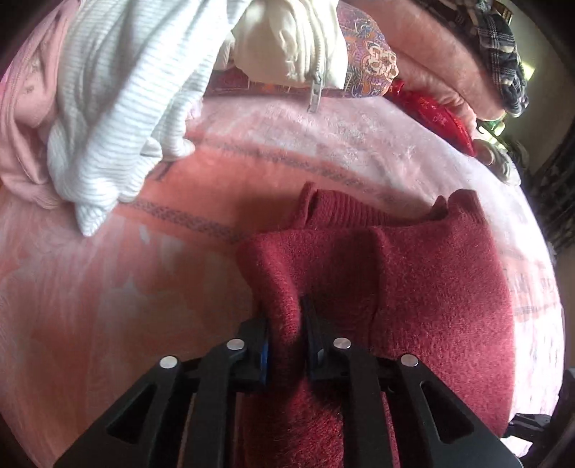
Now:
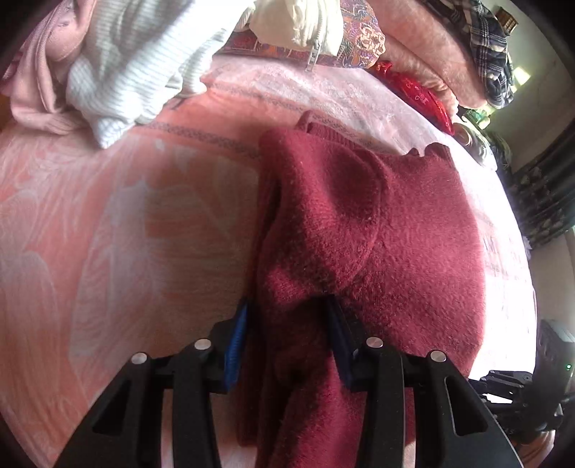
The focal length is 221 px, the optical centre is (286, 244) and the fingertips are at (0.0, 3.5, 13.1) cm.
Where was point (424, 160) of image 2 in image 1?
[448, 226]
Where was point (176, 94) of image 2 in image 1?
[159, 161]
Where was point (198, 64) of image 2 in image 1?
[177, 124]
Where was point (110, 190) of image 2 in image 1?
[100, 289]
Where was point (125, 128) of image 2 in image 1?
[106, 212]
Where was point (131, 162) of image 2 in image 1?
[117, 255]
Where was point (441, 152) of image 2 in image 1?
[468, 203]
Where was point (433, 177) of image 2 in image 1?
[458, 250]
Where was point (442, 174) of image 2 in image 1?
[469, 240]
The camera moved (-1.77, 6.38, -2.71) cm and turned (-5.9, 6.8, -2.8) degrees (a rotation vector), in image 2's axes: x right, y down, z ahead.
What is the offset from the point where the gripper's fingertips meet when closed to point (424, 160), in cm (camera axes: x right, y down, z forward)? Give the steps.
Match in image 1: (448, 226)
Lens distortion: too large to triangulate
Estimated depth ≈ 19.1 cm
Right of the camera ≈ 14.8 cm
Down from the camera ≈ -9.0 cm
Offset = (right, down, depth) - fingertips = (14.8, -9.0, 19.1) - (0.0, 3.5, 13.1) = (14.8, -12.5, 6.0) cm
Is that point where the fingertips would close? no
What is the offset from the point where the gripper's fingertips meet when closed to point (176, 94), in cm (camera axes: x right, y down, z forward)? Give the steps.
Match in image 1: (159, 161)
Lens distortion: too large to triangulate
Estimated depth ≈ 18.0 cm
Right of the camera ≈ -12.2 cm
Down from the camera ≈ -16.6 cm
Offset = (right, down, depth) - fingertips = (-12.2, -16.6, 18.0) - (0.0, 3.5, 13.1) = (-12.2, -20.1, 4.9) cm
Is that point where the fingertips would close? no
